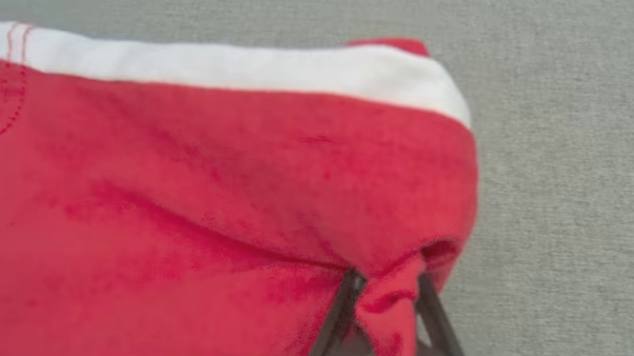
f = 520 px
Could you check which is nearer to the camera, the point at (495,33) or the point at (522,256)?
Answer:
the point at (522,256)
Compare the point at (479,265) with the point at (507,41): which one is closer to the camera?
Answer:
the point at (479,265)
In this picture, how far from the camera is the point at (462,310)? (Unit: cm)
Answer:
17 centimeters
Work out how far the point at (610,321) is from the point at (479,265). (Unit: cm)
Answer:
5 centimeters
